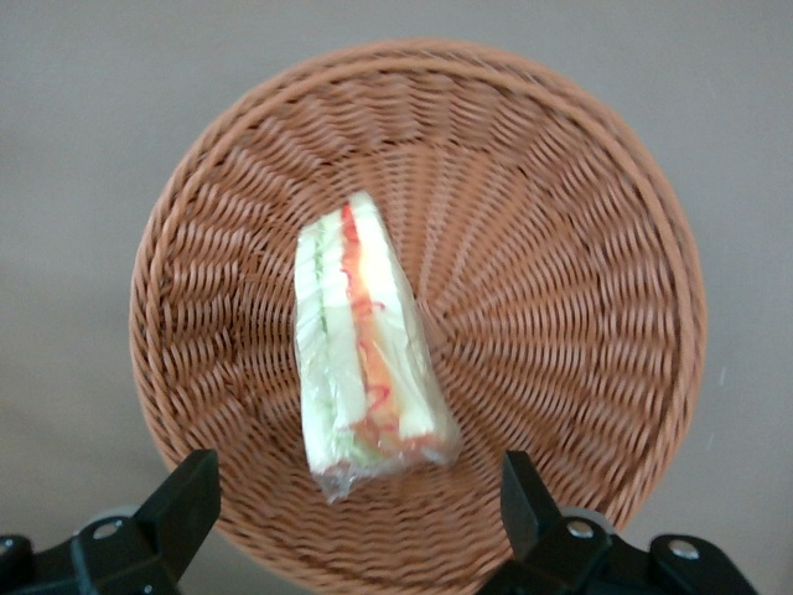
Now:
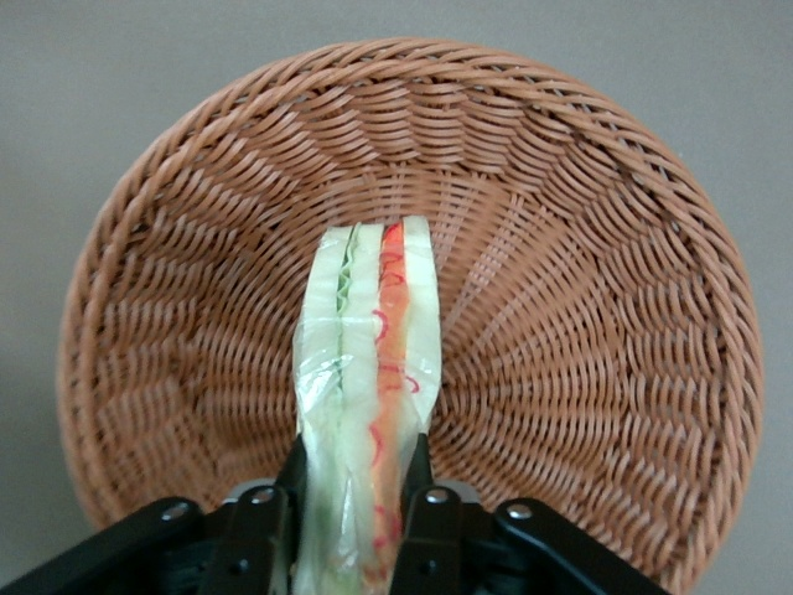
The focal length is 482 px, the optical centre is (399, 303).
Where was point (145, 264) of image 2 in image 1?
[178, 310]
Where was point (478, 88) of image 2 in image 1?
[371, 75]
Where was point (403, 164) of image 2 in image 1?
[342, 158]
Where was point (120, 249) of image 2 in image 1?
[156, 303]
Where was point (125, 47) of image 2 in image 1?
[101, 161]
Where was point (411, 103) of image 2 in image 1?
[327, 107]
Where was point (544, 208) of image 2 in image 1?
[463, 147]
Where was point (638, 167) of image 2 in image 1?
[510, 82]
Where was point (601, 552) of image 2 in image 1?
on the gripper
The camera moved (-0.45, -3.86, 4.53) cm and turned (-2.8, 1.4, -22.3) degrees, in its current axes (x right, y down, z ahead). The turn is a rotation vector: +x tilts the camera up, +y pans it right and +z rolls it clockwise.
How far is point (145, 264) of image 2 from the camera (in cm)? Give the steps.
Same point in image 1: (178, 310)
Lens distortion: small
With the camera's turn undone = (178, 310) rotated by (2.8, -1.4, 22.3) degrees = (181, 199)
Parallax in y = 199 - 264 = -65 px
Pixels from centre = 199 - 303 = -104 px
Depth = (focal length * move down - pixels from centre * move ahead) / parallax = (482 * (-3.86) - (-104) * 4.53) / (-65) = (-1860.52 - (-471.12)) / (-65) = -1389.4 / (-65) = 21.4 cm
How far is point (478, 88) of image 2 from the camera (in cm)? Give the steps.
Same point in image 1: (371, 75)
Lens distortion: small
With the camera's turn undone = (371, 75) rotated by (2.8, -1.4, 22.3) degrees = (454, 51)
Parallax in y = 51 - 88 = -37 px
Pixels from centre = 51 - 303 = -252 px
Depth = (focal length * move down - pixels from centre * move ahead) / parallax = (482 * (-3.86) - (-252) * 4.53) / (-37) = (-1860.52 - (-1141.56)) / (-37) = -718.96 / (-37) = 19.4 cm
